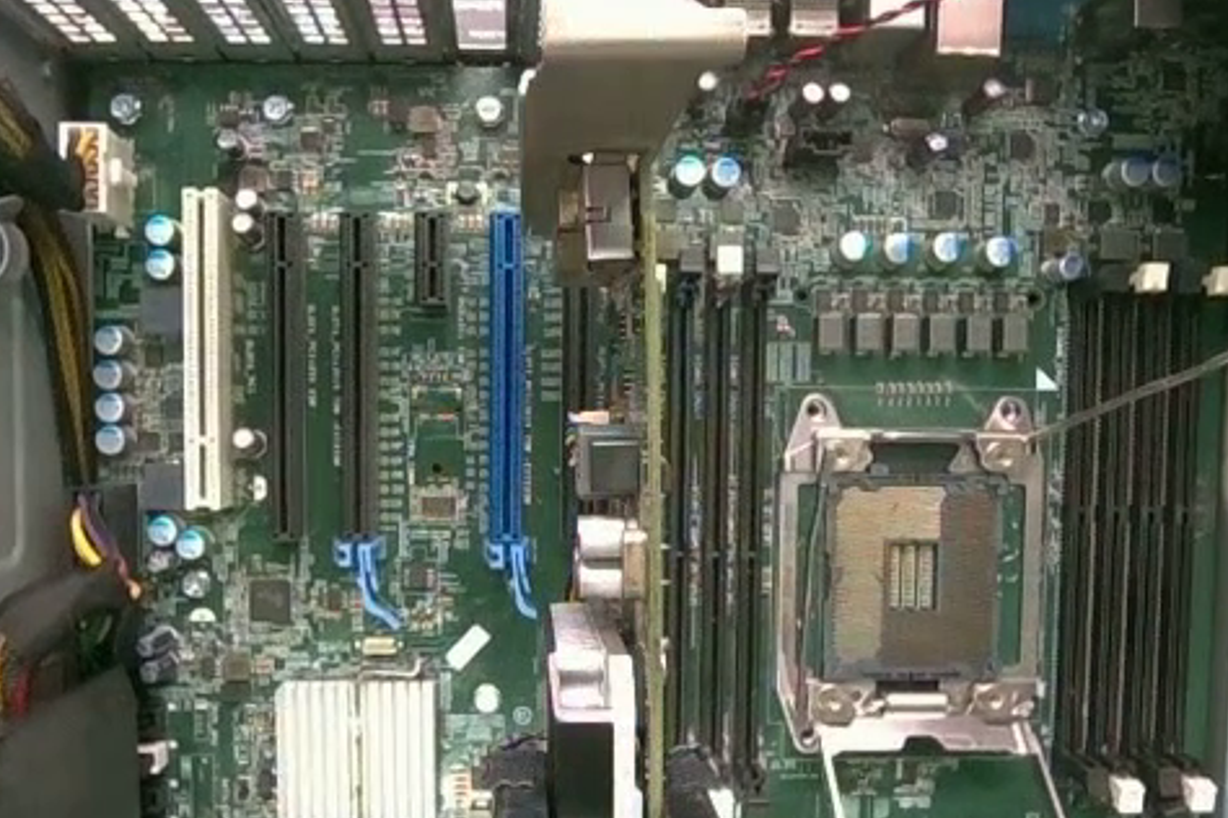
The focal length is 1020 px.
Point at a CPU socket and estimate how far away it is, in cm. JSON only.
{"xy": [908, 526], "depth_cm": 28.9}
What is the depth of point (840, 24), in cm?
27.7
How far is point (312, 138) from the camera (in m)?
0.281
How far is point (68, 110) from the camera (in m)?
0.278
